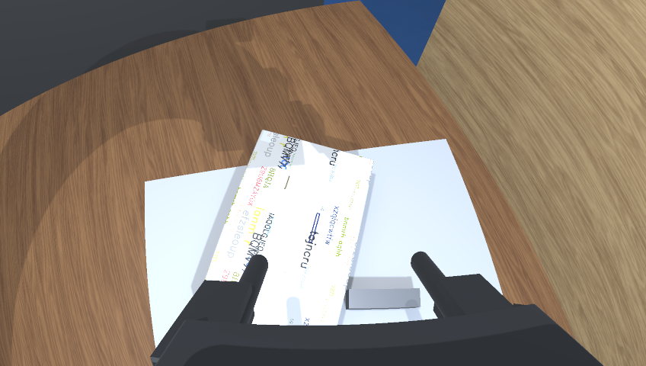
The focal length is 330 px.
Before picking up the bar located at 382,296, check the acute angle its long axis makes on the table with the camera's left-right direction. 1°.
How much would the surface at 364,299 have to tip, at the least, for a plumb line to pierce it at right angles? 0°.
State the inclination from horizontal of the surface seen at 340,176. 0°.
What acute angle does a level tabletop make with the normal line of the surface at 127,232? 90°.
